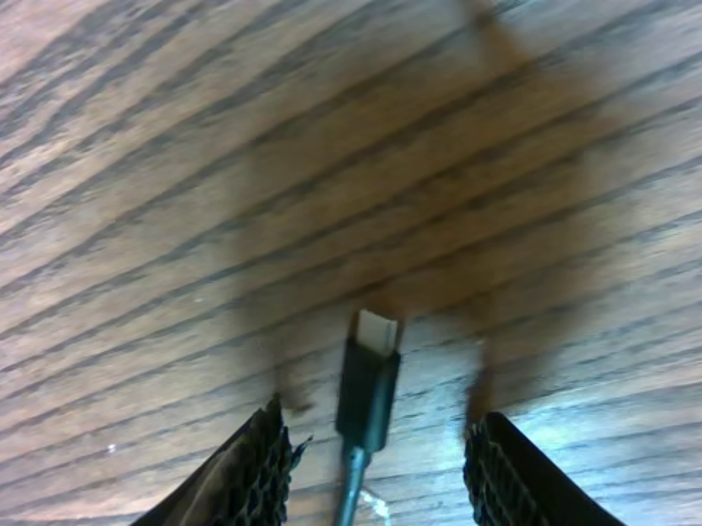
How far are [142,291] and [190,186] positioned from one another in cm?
2.7

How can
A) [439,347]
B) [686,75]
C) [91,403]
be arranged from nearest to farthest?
[686,75], [439,347], [91,403]

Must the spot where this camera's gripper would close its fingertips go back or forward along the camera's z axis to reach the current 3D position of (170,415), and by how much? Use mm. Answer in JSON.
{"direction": "forward", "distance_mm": 19}

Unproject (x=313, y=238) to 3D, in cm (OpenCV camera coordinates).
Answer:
(-0.7, -0.5, 9.1)

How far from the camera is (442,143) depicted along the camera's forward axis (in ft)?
0.264

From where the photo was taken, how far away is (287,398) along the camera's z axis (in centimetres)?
10.6

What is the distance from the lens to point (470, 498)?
0.331 ft

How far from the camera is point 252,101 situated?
0.278 feet

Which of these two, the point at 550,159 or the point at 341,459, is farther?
the point at 341,459

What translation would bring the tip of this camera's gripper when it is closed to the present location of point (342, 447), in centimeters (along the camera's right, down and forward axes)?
(-1.0, 0.7, 1.3)

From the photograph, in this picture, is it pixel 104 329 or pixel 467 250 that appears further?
pixel 104 329

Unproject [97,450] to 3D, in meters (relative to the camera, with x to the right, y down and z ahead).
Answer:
(-0.062, 0.046, 0.122)

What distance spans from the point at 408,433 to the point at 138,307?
6.4cm

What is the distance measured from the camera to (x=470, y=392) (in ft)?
0.316

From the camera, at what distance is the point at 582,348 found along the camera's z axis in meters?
0.088

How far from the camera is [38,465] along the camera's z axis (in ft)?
0.420

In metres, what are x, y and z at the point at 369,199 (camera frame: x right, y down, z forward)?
(0.004, -0.012, 0.087)

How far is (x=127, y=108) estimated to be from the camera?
0.090 metres

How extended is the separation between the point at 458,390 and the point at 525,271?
0.096ft

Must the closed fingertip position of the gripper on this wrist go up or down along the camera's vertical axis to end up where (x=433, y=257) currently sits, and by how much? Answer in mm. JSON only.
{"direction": "up", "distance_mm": 35}

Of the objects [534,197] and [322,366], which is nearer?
[534,197]

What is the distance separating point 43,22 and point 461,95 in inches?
2.93

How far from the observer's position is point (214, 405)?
110 millimetres

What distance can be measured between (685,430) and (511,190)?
0.062 meters

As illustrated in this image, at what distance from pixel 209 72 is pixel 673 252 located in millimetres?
87

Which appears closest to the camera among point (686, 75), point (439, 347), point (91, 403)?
point (686, 75)

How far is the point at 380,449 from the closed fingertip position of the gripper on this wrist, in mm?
7
